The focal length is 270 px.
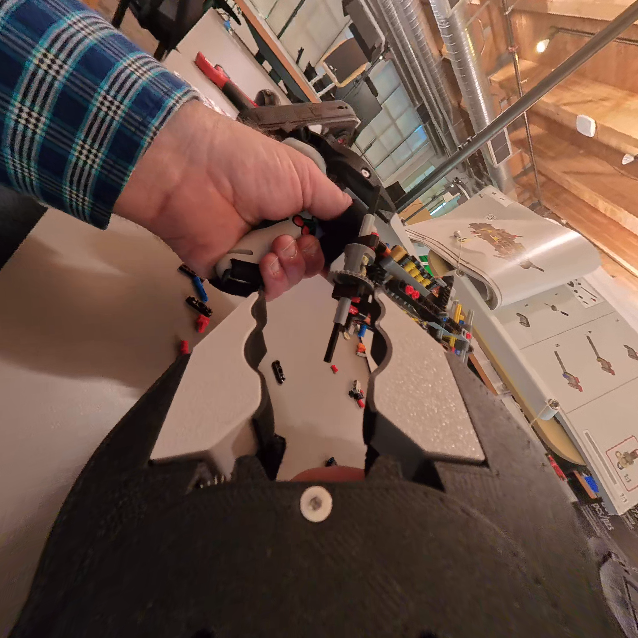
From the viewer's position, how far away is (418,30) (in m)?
4.329

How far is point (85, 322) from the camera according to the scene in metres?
0.158

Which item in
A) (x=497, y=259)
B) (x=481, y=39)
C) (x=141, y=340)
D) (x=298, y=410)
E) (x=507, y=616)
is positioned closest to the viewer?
(x=507, y=616)

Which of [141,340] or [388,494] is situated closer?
[388,494]

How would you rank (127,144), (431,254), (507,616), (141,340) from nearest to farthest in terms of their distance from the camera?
(507,616), (127,144), (141,340), (431,254)

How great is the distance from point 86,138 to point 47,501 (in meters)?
0.152

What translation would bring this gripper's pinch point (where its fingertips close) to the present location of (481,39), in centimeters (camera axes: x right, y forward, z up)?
(239.2, 379.3, 410.2)

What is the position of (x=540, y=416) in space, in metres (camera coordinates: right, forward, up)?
(0.258, 0.313, -0.114)

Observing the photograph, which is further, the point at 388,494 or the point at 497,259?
the point at 497,259

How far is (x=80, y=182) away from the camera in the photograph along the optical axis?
0.119 metres

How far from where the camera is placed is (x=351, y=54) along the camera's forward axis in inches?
73.31

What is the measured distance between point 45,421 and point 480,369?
3.996 feet

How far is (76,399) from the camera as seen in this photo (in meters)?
0.136

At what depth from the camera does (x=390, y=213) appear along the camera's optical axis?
7.95 inches

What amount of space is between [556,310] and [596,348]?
0.210ft

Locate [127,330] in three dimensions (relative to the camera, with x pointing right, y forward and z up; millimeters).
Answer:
(-124, 173, -7)

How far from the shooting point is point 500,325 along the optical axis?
34.1 cm

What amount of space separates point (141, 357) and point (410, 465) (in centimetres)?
17.2

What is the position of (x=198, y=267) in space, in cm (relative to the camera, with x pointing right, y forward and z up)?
(-7.6, 16.9, 3.2)

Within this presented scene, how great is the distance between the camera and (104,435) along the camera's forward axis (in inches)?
5.41

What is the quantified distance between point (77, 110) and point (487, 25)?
20.083ft

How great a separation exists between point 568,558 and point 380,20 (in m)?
6.745

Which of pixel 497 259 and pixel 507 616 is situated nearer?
pixel 507 616

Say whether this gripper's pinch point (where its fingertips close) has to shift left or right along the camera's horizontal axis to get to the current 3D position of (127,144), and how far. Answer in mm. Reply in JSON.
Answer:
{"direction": "left", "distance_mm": 83}

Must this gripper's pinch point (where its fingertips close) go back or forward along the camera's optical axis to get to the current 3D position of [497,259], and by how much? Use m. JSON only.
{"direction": "forward", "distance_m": 0.219}

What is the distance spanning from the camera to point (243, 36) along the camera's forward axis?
3.341m

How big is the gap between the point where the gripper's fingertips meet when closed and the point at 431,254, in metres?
0.326
